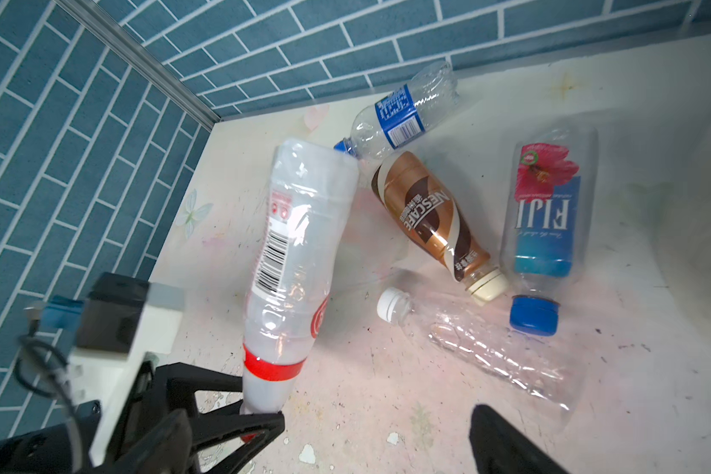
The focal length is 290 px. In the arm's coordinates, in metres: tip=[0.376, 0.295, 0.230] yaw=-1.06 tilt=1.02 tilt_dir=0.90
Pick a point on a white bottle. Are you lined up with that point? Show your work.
White bottle: at (295, 256)
Where the gripper would land, going straight down: (450, 411)
Gap right in the picture ≈ -0.040 m
Gap up in the picture ≈ 0.081 m
Picture right, in the arm's axes = (cos(yaw), sin(yaw)) = (cos(-1.06), sin(-1.06)) = (0.489, -0.872)
Picture up, in the arm's axes = (-sin(yaw), cos(yaw)) = (0.872, 0.489)
Move = gap right × picture right + gap up × picture up = -0.040 × (0.489, -0.872) + 0.081 × (0.872, 0.489) = (0.051, 0.074) m
New position = tip + move = (0.376, 0.295) + (0.051, 0.074) = (0.427, 0.369) m
Distance to move = √(0.051² + 0.074²) = 0.090 m
Lined up (within 0.02 m)? 0.090 ≥ 0.02, so no
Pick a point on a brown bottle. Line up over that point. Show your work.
Brown bottle: at (433, 221)
Where the gripper would land, going straight down: (450, 411)
Gap right in the picture ≈ 0.023 m, ignoring height (the point only appears left of the landing spot because of the viewpoint)
Gap up in the picture ≈ 0.150 m
Picture right, in the arm's axes = (cos(yaw), sin(yaw)) = (cos(-1.06), sin(-1.06)) = (0.489, -0.872)
Picture up, in the arm's axes = (-sin(yaw), cos(yaw)) = (0.872, 0.489)
Move = gap right × picture right + gap up × picture up = 0.023 × (0.489, -0.872) + 0.150 × (0.872, 0.489) = (0.142, 0.053) m
New position = tip + move = (0.376, 0.295) + (0.142, 0.053) = (0.518, 0.348) m
Distance to move = √(0.142² + 0.053²) = 0.152 m
Already lined up (within 0.02 m)? 0.152 ≥ 0.02, so no
